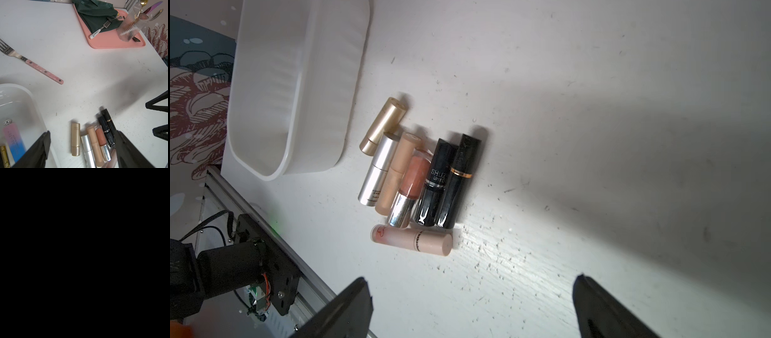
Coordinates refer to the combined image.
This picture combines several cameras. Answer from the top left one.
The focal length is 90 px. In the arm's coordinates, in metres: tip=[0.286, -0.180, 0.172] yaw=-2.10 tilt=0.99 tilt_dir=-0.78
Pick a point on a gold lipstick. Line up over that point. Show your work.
Gold lipstick: at (75, 139)
Spot straight below the gripper: (59, 134)
Gap right in the picture ~ 0.037 m
Gap up in the picture ~ -0.011 m
Picture right, in the arm's axes = (cos(yaw), sin(yaw)) = (cos(-2.10), sin(-2.10)) = (-0.505, -0.863)
Picture up, in the arm's axes = (-sin(yaw), cos(yaw)) = (0.863, -0.505)
Move = gap right * picture right + gap up * picture up = 0.037 * (-0.505, -0.863) + (-0.011) * (0.863, -0.505) = (-0.028, -0.026) m
Target = tip + move = (0.286, -0.180) + (-0.028, -0.026) = (0.258, -0.206) m
Distance to move = sqrt((-0.028)**2 + (-0.026)**2) = 0.038 m
Lined up already (within 0.02 m)? 0.038 >= 0.02, so no
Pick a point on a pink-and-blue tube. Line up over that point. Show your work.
Pink-and-blue tube: at (13, 142)
Spot straight below the gripper: (59, 134)
Gap right in the picture ~ -0.087 m
Gap up in the picture ~ -0.012 m
Picture right, in the arm's axes = (cos(yaw), sin(yaw)) = (cos(-2.10), sin(-2.10)) = (-0.505, -0.863)
Picture up, in the arm's axes = (-sin(yaw), cos(yaw)) = (0.863, -0.505)
Move = gap right * picture right + gap up * picture up = -0.087 * (-0.505, -0.863) + (-0.012) * (0.863, -0.505) = (0.034, 0.081) m
Target = tip + move = (0.286, -0.180) + (0.034, 0.081) = (0.320, -0.099) m
Distance to move = sqrt(0.034**2 + 0.081**2) = 0.088 m
Lined up already (within 0.02 m)? 0.088 >= 0.02, so no
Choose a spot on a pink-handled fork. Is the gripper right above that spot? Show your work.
Pink-handled fork: at (37, 67)
Spot straight below the gripper: (59, 134)
Gap right in the picture ~ -0.079 m
Gap up in the picture ~ 0.157 m
Picture right, in the arm's axes = (cos(yaw), sin(yaw)) = (cos(-2.10), sin(-2.10)) = (-0.505, -0.863)
Picture up, in the arm's axes = (-sin(yaw), cos(yaw)) = (0.863, -0.505)
Move = gap right * picture right + gap up * picture up = -0.079 * (-0.505, -0.863) + 0.157 * (0.863, -0.505) = (0.175, -0.011) m
Target = tip + move = (0.286, -0.180) + (0.175, -0.011) = (0.461, -0.191) m
Distance to move = sqrt(0.175**2 + (-0.011)**2) = 0.175 m
Lined up (within 0.02 m)? 0.175 >= 0.02, so no
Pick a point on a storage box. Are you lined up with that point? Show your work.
Storage box: at (31, 99)
Spot straight below the gripper: (59, 134)
Gap right in the picture ~ -0.067 m
Gap up in the picture ~ 0.057 m
Picture right, in the arm's axes = (cos(yaw), sin(yaw)) = (cos(-2.10), sin(-2.10)) = (-0.505, -0.863)
Picture up, in the arm's axes = (-sin(yaw), cos(yaw)) = (0.863, -0.505)
Move = gap right * picture right + gap up * picture up = -0.067 * (-0.505, -0.863) + 0.057 * (0.863, -0.505) = (0.083, 0.029) m
Target = tip + move = (0.286, -0.180) + (0.083, 0.029) = (0.369, -0.151) m
Distance to move = sqrt(0.083**2 + 0.029**2) = 0.088 m
Lined up (within 0.02 m)? 0.088 >= 0.02, so no
